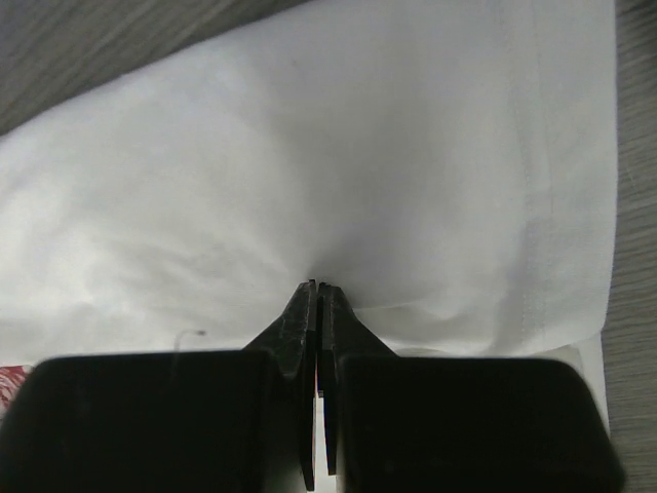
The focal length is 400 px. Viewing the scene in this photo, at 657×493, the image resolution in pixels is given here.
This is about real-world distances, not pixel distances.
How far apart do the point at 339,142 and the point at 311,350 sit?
0.233 feet

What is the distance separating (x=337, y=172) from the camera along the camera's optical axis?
0.435 ft

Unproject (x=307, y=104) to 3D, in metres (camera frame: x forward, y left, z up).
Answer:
(0.126, 0.007, 0.044)

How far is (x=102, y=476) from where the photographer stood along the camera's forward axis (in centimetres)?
2.9

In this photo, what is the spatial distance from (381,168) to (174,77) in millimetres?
75

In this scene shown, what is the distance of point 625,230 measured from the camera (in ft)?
0.404

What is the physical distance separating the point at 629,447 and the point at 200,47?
0.714ft

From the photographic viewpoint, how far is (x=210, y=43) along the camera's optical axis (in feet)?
0.413

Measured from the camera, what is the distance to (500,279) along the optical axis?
0.433 ft

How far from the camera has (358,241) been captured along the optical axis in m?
0.140

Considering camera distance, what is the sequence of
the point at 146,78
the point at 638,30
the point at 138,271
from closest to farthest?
1. the point at 638,30
2. the point at 146,78
3. the point at 138,271

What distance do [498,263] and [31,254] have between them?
192mm

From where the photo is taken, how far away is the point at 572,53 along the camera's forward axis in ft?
0.342

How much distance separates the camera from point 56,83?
0.156m

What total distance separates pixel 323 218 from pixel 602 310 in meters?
0.096

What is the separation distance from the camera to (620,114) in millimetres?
110

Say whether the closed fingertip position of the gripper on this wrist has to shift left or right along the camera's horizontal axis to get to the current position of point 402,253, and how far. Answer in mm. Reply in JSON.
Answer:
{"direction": "right", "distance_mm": 28}

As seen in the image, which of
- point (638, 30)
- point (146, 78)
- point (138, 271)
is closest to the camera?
point (638, 30)

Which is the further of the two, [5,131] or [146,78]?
[5,131]

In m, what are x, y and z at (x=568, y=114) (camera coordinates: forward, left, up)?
(0.110, -0.066, 0.036)

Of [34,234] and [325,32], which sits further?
[34,234]

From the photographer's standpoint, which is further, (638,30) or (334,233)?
(334,233)

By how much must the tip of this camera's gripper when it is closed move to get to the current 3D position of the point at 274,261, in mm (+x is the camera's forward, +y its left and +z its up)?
(2, 18, 12)

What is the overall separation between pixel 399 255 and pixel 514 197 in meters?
0.040

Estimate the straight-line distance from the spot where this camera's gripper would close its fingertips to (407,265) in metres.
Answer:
0.033

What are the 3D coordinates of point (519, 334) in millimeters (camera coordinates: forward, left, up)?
(136, -65, -30)

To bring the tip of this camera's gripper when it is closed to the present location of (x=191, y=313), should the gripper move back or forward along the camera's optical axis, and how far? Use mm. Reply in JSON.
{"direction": "forward", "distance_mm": 21}
